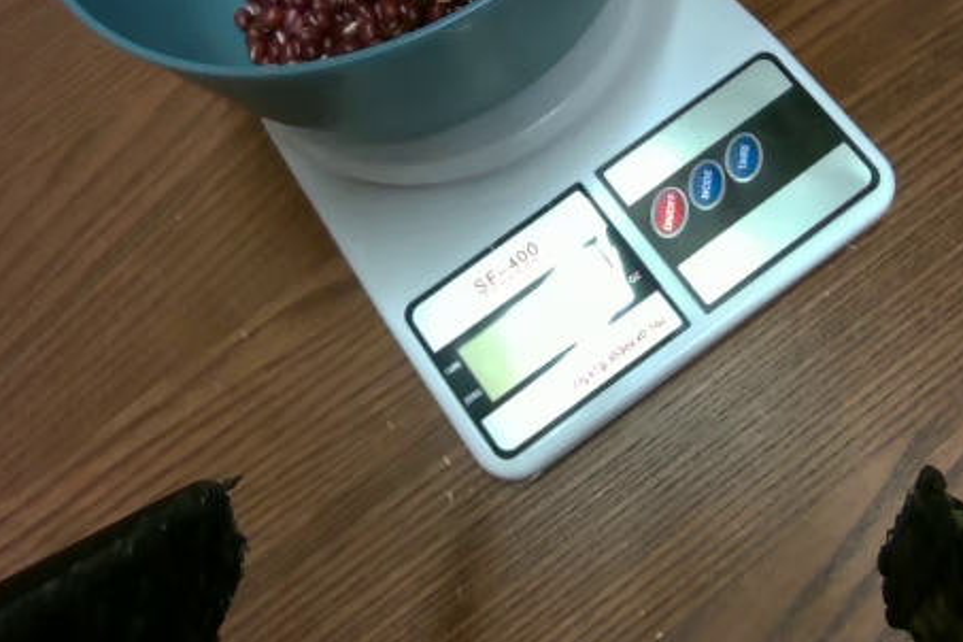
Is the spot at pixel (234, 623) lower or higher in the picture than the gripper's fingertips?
Lower.
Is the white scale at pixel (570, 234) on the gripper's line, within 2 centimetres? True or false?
True.
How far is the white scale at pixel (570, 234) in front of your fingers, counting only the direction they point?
0.124 metres.
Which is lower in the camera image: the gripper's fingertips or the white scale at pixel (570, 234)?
The gripper's fingertips.
